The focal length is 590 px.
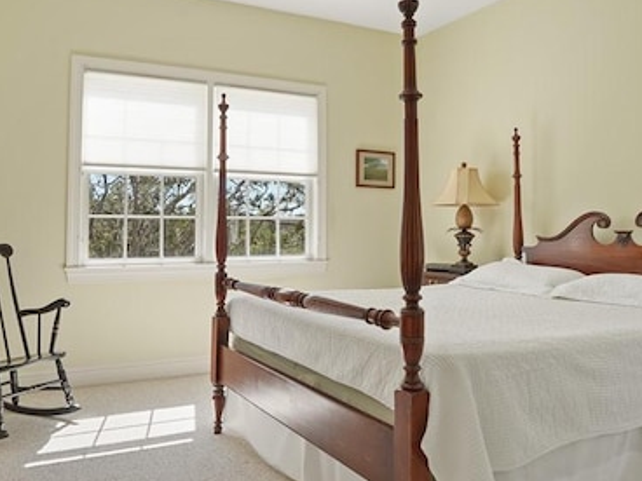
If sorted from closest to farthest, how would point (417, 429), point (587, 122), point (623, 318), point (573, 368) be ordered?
1. point (417, 429)
2. point (573, 368)
3. point (623, 318)
4. point (587, 122)

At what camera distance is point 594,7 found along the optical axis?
12.9 feet

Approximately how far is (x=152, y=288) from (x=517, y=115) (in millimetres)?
2837

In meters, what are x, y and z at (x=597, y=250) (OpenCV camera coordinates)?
(1.63, 0.07, 3.73)

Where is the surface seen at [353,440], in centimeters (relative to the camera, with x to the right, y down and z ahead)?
(10, 64, 188)

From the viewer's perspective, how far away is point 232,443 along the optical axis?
2.82 metres

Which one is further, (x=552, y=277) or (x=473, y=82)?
(x=473, y=82)

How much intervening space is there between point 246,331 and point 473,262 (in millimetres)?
2468

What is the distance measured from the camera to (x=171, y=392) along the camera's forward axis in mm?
3640

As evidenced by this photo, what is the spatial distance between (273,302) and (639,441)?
150 cm

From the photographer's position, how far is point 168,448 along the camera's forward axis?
2708 mm

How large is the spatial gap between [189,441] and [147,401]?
2.41 ft

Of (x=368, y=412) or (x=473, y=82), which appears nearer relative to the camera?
(x=368, y=412)

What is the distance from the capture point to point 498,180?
4.51 m

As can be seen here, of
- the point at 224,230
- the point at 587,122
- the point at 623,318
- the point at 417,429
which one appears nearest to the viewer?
the point at 417,429

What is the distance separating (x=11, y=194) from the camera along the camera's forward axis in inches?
140

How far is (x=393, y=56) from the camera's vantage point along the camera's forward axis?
16.8ft

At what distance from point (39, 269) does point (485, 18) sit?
12.1 ft

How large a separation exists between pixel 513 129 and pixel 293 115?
1.60m

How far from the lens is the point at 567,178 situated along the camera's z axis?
4.03 meters

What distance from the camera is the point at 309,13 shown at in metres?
4.60

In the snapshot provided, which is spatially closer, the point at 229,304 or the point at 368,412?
the point at 368,412

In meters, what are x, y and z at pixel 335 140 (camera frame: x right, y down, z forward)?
(0.10, -0.80, 4.81)
